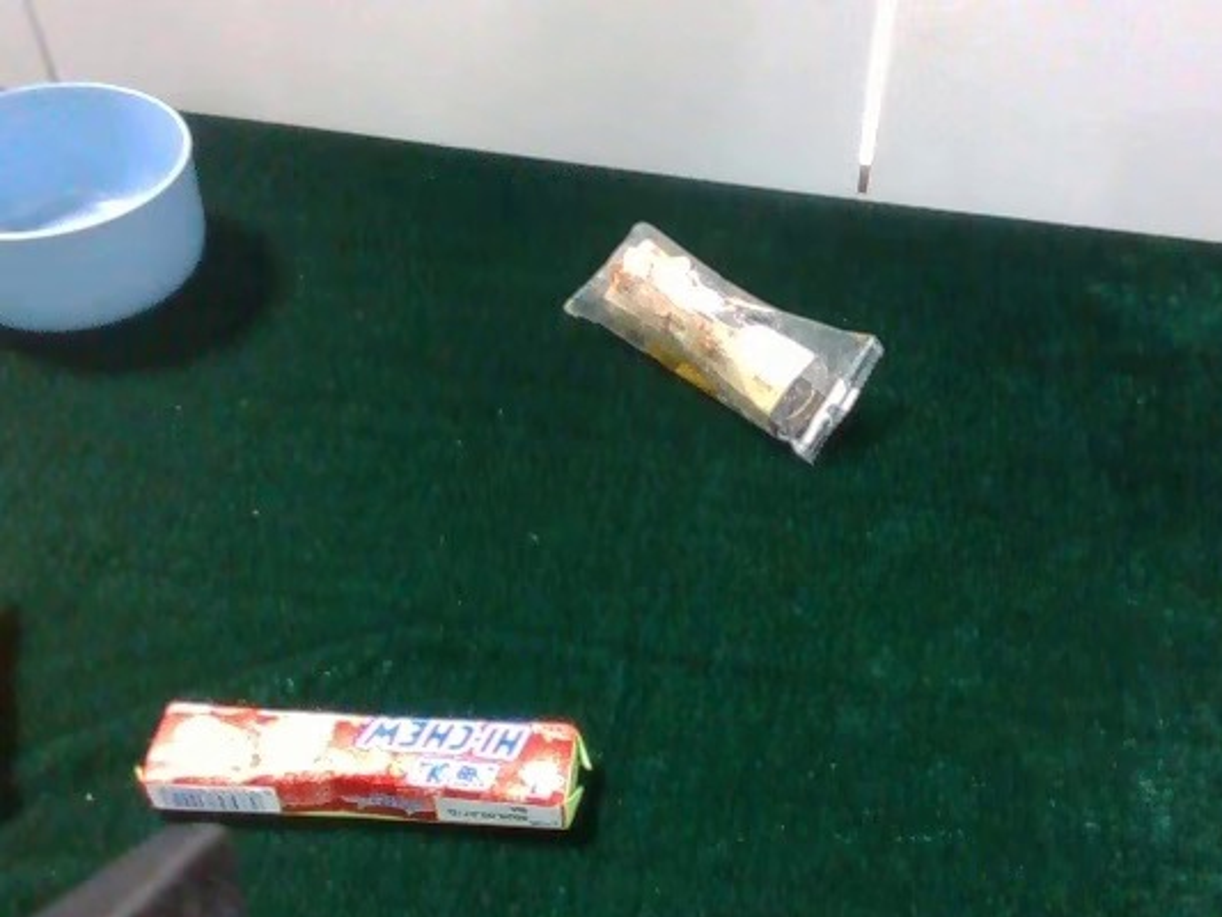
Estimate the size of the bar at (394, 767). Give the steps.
Real size ≈ 13.0 cm
Opposite edges: (146, 755), (583, 777)
Size in the image = √((583 − 146)² + (777 − 755)²) = 438 px
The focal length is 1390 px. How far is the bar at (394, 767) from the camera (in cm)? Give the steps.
Distance from the camera = focal length × real size / size in the image = 1390 × 13.0 / 438 = 41.3 cm
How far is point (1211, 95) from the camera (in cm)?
60.7
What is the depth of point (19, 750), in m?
0.44
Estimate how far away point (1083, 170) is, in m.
0.64
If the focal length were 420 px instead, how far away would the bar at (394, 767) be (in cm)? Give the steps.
Distance from the camera = focal length × real size / size in the image = 420 × 13.0 / 438 = 12.5 cm
